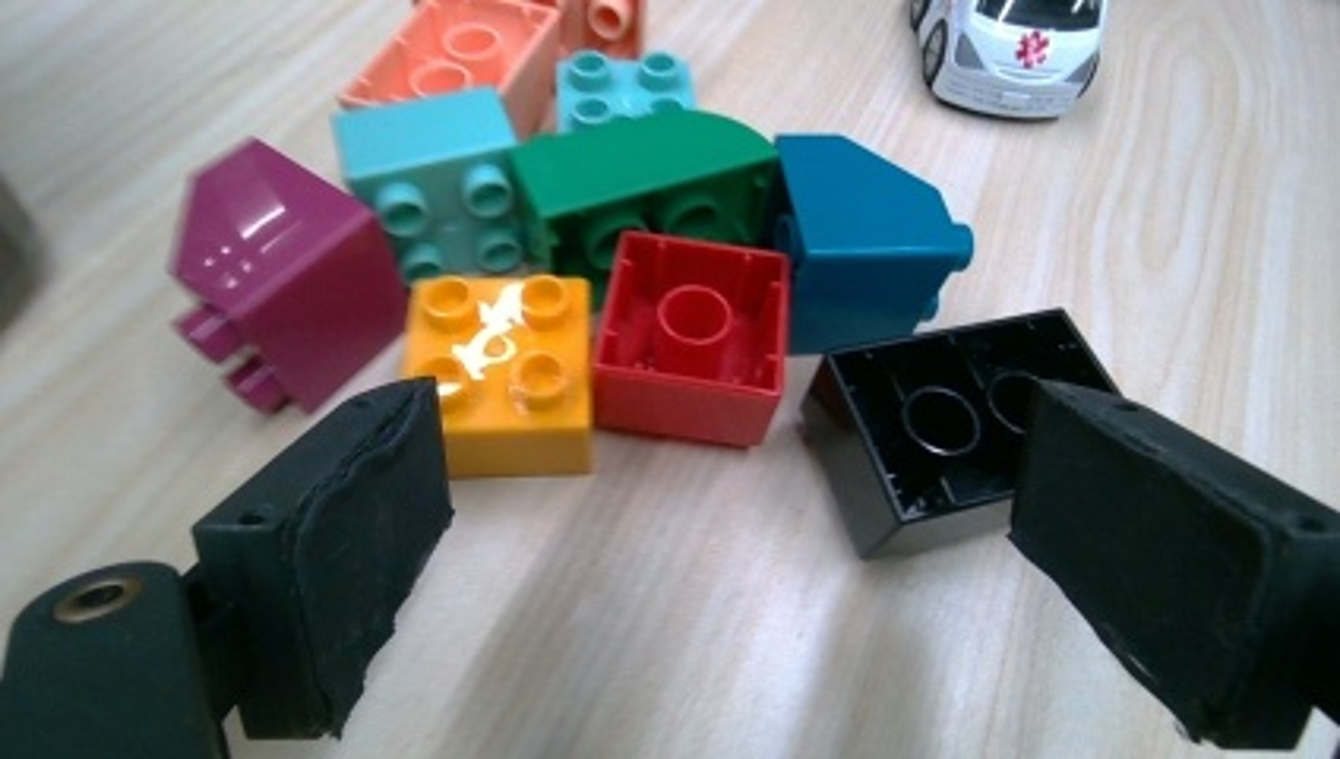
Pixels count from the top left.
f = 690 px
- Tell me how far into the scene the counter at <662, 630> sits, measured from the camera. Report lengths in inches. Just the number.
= 4.5
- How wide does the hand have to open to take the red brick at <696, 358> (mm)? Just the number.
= 33
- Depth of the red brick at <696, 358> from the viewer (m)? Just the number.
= 0.122
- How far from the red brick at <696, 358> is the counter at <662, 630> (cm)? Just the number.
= 4.7
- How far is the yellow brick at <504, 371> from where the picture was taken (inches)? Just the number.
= 4.7
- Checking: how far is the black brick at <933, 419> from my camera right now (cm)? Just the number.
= 12.2
